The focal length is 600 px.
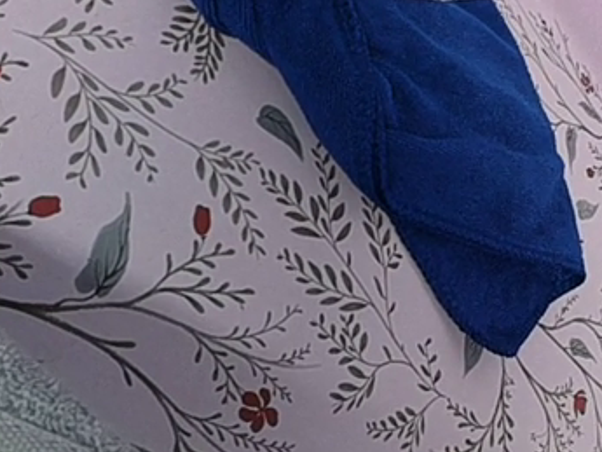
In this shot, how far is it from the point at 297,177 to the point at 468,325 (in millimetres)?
97

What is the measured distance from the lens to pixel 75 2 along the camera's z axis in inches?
7.00

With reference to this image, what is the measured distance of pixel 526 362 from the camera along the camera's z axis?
0.881 feet

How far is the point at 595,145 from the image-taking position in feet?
1.170

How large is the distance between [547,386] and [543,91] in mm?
169

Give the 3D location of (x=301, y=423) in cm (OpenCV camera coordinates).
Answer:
(0.0, 6.6, 19.2)

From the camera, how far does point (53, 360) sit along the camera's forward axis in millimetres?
152

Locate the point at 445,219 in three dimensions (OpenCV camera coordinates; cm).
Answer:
(5.9, -0.3, 23.9)

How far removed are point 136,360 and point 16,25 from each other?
0.111 meters

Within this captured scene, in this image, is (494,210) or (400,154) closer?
(400,154)

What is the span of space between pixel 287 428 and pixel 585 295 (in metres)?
0.209

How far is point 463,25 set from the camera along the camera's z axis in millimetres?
260

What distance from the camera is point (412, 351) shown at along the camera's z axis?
227 millimetres

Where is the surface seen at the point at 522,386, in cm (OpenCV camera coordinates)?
(10.7, 7.4, 26.3)

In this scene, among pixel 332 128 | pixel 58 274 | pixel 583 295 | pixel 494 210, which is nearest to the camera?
pixel 58 274

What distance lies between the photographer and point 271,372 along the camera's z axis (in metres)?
0.190

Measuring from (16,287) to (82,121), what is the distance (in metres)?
0.055

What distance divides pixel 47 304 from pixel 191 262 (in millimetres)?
47

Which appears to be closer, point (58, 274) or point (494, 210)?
point (58, 274)

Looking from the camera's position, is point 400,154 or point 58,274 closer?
point 58,274

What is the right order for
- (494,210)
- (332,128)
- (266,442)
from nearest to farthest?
(266,442)
(332,128)
(494,210)

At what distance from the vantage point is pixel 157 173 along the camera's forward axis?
18.2cm

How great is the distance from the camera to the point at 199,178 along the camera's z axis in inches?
7.48
